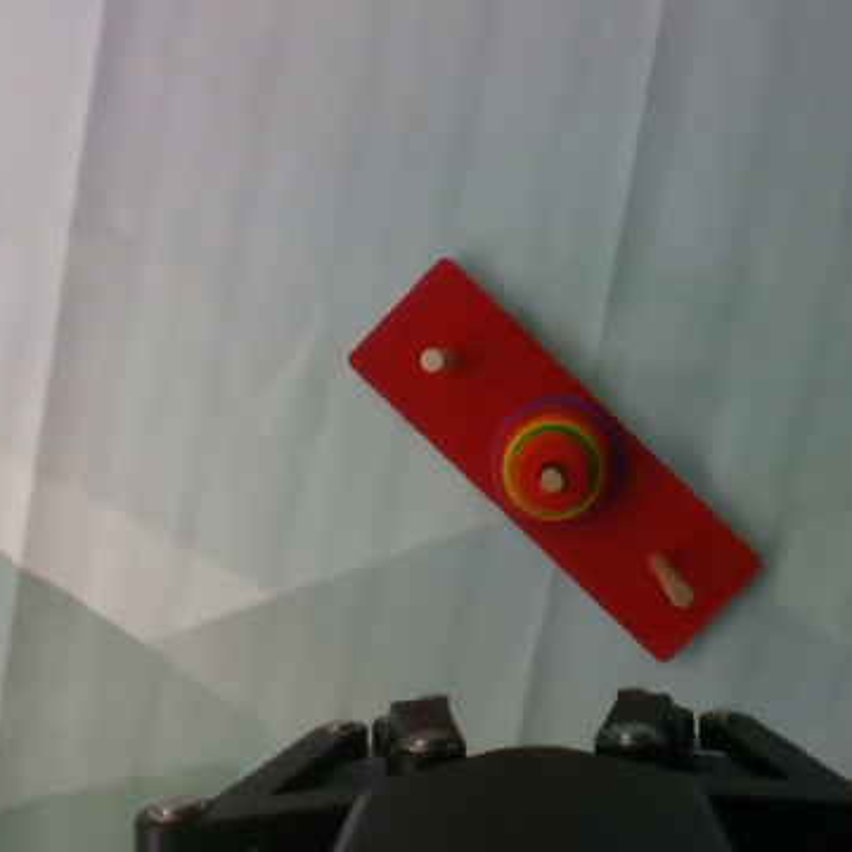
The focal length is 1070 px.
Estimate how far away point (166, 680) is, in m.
0.445
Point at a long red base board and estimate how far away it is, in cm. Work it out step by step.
Pixel: (460, 401)
Edges: (395, 307), (714, 614)
Size in the image = √((714 − 395)² + (614 − 307)²) = 443 px
Real size ≈ 17.8 cm
Depth = focal length × real size ÷ size in the image = 1070 × 17.8 ÷ 443 = 43.0 cm
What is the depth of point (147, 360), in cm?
43.6
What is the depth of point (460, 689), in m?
0.445
